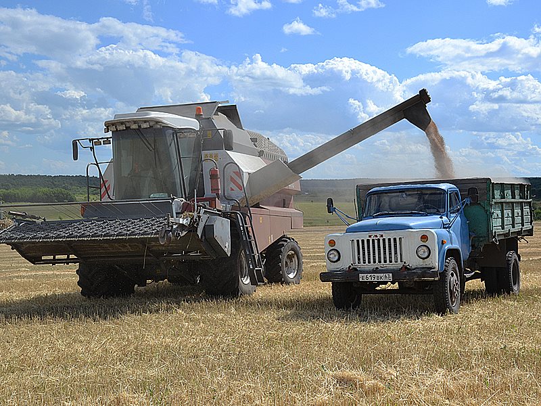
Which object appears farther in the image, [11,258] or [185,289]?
[11,258]

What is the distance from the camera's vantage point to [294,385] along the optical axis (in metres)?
5.64

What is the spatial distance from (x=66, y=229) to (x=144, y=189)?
1.78m

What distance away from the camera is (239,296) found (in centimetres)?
1180

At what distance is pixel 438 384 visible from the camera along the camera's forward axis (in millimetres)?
5539

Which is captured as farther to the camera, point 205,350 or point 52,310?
point 52,310

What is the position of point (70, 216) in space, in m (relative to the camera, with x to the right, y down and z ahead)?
(-3.22, 0.21, 10.94)

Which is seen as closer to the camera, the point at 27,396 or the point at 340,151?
the point at 27,396

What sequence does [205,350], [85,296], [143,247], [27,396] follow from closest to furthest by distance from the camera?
1. [27,396]
2. [205,350]
3. [143,247]
4. [85,296]

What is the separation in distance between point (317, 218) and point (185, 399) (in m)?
69.1

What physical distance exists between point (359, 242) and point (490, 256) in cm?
339

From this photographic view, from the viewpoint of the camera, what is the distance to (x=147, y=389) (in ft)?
18.6

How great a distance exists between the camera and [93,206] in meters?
11.2

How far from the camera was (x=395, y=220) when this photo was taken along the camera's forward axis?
989cm

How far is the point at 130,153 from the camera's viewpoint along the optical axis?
38.5 ft

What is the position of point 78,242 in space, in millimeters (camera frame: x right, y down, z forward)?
(-2898, 596, 10234)

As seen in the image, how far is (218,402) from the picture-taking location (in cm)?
526

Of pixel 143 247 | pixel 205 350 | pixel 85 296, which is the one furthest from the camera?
pixel 85 296

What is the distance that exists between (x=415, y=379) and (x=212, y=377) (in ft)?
5.76

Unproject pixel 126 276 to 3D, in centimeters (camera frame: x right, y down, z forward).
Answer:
(-256, 131, 1211)

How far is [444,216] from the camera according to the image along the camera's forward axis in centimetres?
1025

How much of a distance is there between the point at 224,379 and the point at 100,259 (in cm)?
580

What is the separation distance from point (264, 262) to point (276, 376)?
8471 millimetres
